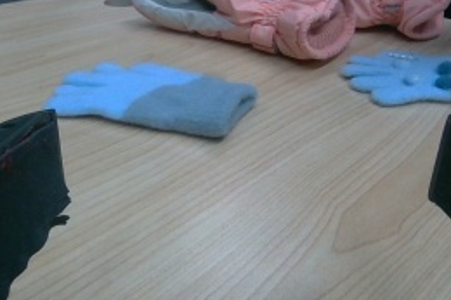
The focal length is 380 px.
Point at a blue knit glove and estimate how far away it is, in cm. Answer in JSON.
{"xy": [156, 101], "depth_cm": 24.0}
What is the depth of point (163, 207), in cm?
17.9
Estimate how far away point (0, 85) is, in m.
0.280
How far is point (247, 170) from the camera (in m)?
0.202
